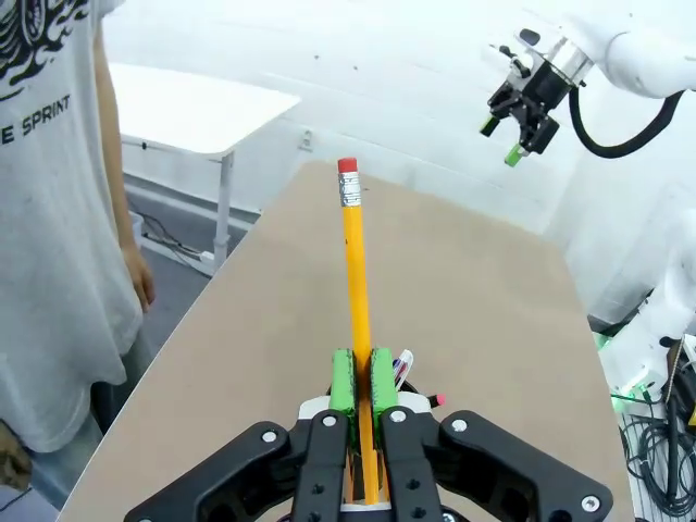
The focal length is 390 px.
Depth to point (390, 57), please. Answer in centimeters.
144.7 cm.
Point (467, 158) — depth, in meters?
1.616 m.
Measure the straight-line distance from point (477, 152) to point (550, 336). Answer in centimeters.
122.7 cm.
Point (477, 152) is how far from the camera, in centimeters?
158.9 cm.
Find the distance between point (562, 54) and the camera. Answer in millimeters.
442 mm.
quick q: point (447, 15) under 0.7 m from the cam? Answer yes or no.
No.
